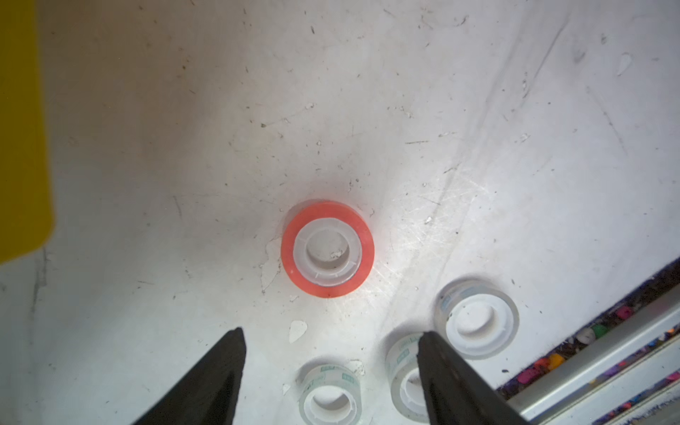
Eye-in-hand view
The forward offset of the red tape roll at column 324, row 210 from the gripper's fingertips along the approach axis is 2.4 inches.
The lateral shift required before the jaws line up with the red tape roll is 0.2 inches to the left.
